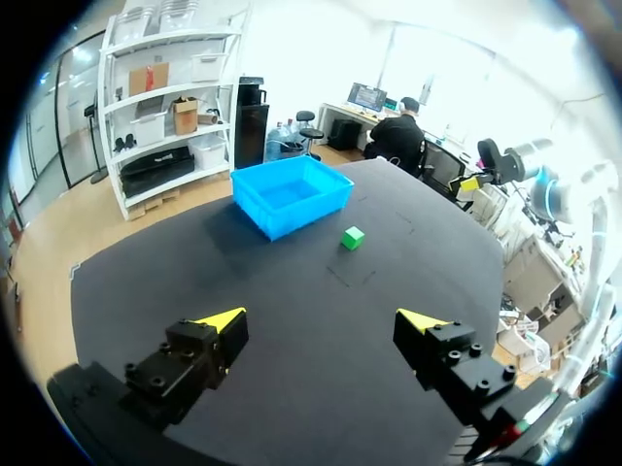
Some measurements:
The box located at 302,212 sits 38.2 cm from the camera.
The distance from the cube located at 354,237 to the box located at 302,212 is 10.8 cm.
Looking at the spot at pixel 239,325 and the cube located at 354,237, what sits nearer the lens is the spot at pixel 239,325.
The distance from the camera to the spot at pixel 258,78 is 153.7 cm.
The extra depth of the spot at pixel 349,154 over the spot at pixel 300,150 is 74.1 cm.
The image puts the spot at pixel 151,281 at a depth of 24.7 cm.
